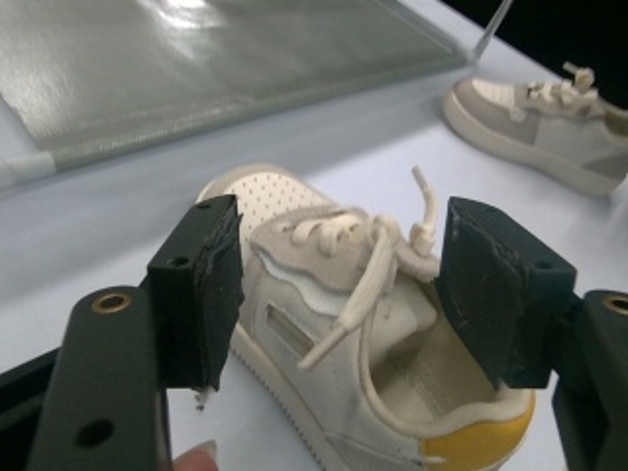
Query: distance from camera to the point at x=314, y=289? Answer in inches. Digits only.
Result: 5.4
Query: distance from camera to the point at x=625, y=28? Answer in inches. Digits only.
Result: 25.6
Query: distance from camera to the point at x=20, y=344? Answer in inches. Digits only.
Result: 6.0
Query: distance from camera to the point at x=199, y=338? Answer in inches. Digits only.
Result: 3.1
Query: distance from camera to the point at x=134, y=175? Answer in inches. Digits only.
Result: 8.7
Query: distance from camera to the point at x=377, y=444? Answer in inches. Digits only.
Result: 4.8
